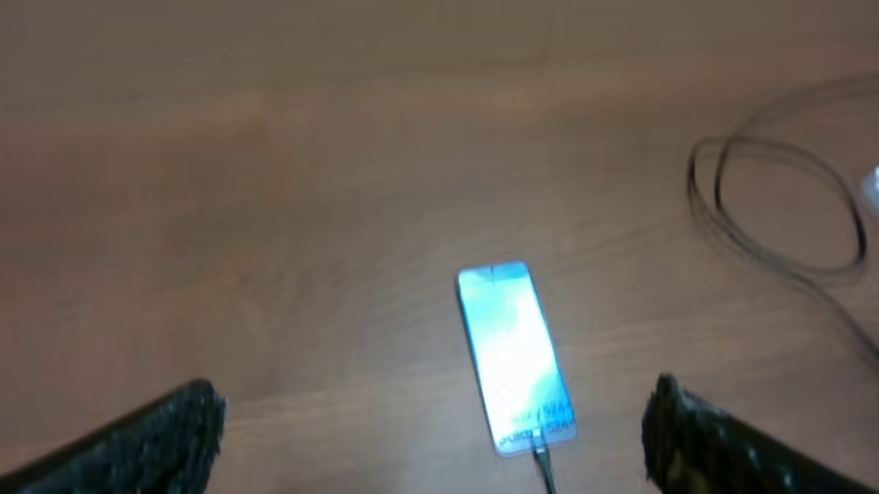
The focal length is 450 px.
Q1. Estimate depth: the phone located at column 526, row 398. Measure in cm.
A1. 39.4 cm.

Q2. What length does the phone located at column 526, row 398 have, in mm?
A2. 171 mm.

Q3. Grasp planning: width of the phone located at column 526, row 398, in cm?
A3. 7.5 cm.

